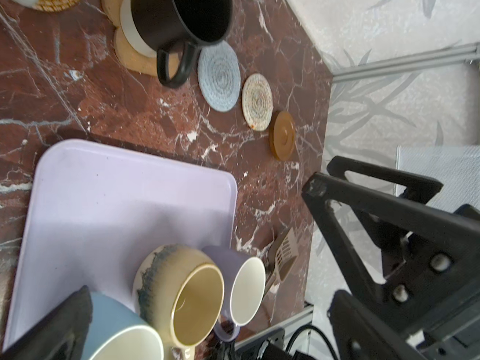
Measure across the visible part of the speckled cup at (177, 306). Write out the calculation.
Actual size ≈ 10.8 cm
Edges: (134, 281), (213, 327)
Size in the image = √((213 − 134)² + (327 − 281)²) = 91 px
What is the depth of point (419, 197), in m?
0.19
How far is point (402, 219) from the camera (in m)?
0.12
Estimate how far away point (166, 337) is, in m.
0.25
